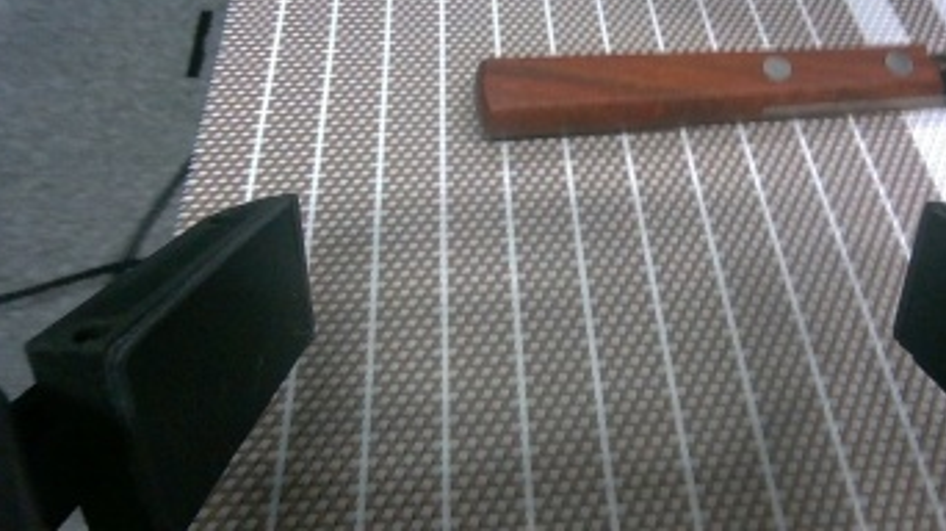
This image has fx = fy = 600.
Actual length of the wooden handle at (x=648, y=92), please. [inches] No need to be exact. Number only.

4

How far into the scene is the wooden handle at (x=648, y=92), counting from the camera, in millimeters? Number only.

123

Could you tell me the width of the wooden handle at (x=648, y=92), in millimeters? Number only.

15

